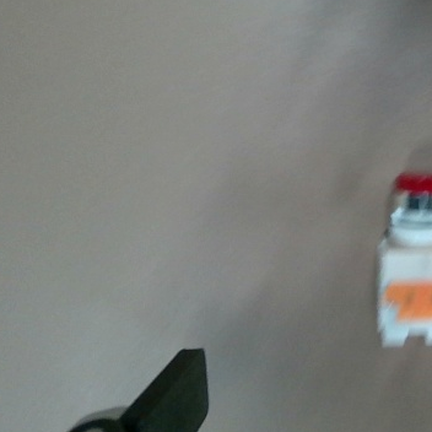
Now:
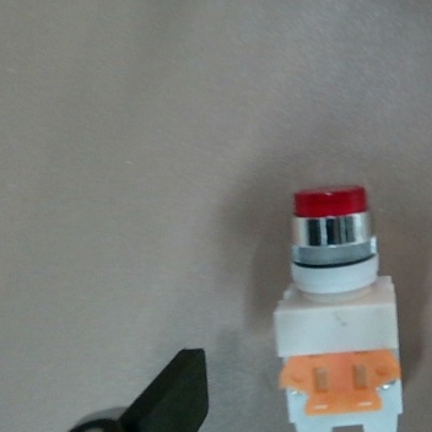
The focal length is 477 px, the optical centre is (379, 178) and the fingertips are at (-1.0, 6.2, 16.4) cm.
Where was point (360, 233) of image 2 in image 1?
out of view
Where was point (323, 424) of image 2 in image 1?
[403, 329]
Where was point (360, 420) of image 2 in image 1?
[427, 328]
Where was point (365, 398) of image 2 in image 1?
out of view
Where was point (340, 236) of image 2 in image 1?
[427, 206]
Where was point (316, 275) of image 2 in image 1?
[409, 229]
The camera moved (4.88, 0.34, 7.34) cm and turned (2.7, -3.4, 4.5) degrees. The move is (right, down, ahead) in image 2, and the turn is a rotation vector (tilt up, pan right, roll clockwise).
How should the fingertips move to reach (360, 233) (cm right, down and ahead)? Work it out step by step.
Match in image 1: out of view, so can't triangulate
Depth ≈ 14.7 cm
Right of the camera = (x - centre x) * depth / focal length = (360 - 379) * 14.7 / 477 = -0.6 cm
Down from the camera = (y - centre y) * depth / focal length = (233 - 178) * 14.7 / 477 = 1.7 cm
From the fingertips = (right, down, depth) - fingertips = (-0.6, 1.7, 14.7) - (-1.0, 6.2, 16.4) = (0.4, -4.5, -1.7) cm
Would closing now pinch that exact spot? no
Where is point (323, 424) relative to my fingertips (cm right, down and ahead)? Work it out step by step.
Match in image 1: (403, 329)
Lens distortion: small
Without the rotation = (403, 329) rotated by (-2.7, 3.4, -4.5) degrees = (445, 351)
Shift in x = 445 - 323 = 122 px
Pixels from centre = 445 - 379 = 66 px
Depth = (focal length * move right - pixels from centre * move ahead) / shift = (477 * 4.88 - 66 * 7.34) / 122 = (2327.76 - 484.44) / 122 = 1843.32 / 122 = 15.1 cm
Right of the camera = (x - centre x) * depth / focal length = (323 - 379) * 15.1 / 477 = -1.8 cm
Down from the camera = (y - centre y) * depth / focal length = (424 - 178) * 15.1 / 477 = 7.8 cm
From the fingertips = (right, down, depth) - fingertips = (-1.8, 7.8, 15.1) - (-1.0, 6.2, 16.4) = (-0.8, 1.6, -1.3) cm
Would closing now pinch that exact spot? maybe
